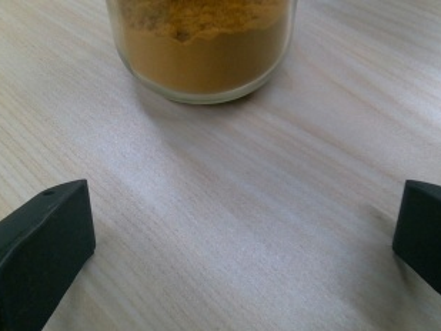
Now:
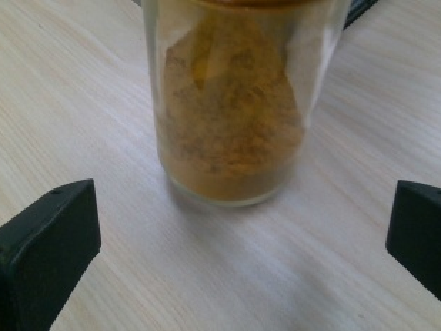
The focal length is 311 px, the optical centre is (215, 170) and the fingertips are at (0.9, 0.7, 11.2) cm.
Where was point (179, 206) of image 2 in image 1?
[148, 114]
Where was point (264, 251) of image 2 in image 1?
[254, 155]
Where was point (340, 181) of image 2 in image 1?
[339, 77]
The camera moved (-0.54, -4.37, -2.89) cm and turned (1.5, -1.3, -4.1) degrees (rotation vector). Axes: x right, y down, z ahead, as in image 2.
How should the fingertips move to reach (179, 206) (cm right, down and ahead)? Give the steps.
Same point in image 1: (148, 114)
Lens distortion: small
Corrected for the turn = (148, 114) rotated by (-1.5, 1.3, 4.1) degrees = (159, 118)
Shift in y = 118 - 206 = -88 px
Pixels from centre = 118 - 170 = -52 px
Depth = (focal length * move down - pixels from centre * move ahead) / shift = (311 * (-4.37) - (-52) * (-2.89)) / (-88) = (-1359.07 - 150.28) / (-88) = -1509.35 / (-88) = 17.2 cm
Right of the camera = (x - centre x) * depth / focal length = (179 - 215) * 17.2 / 311 = -2.0 cm
Down from the camera = (y - centre y) * depth / focal length = (206 - 170) * 17.2 / 311 = 2.0 cm
From the fingertips = (right, down, depth) - fingertips = (-2.0, 2.0, 17.2) - (0.9, 0.7, 11.2) = (-2.9, 1.3, 6.0) cm
Between the fingers? no
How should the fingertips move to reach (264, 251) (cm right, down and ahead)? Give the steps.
Same point in image 1: (254, 155)
Lens distortion: small
Corrected for the turn = (254, 155) rotated by (-1.5, 1.3, 4.1) degrees = (262, 166)
Shift in y = 166 - 251 = -85 px
Pixels from centre = 166 - 170 = -4 px
Depth = (focal length * move down - pixels from centre * move ahead) / shift = (311 * (-4.37) - (-4) * (-2.89)) / (-85) = (-1359.07 - 11.56) / (-85) = -1370.63 / (-85) = 16.1 cm
Right of the camera = (x - centre x) * depth / focal length = (264 - 215) * 16.1 / 311 = 2.5 cm
Down from the camera = (y - centre y) * depth / focal length = (251 - 170) * 16.1 / 311 = 4.2 cm
From the fingertips = (right, down, depth) - fingertips = (2.5, 4.2, 16.1) - (0.9, 0.7, 11.2) = (1.6, 3.5, 4.9) cm
Between the fingers? no
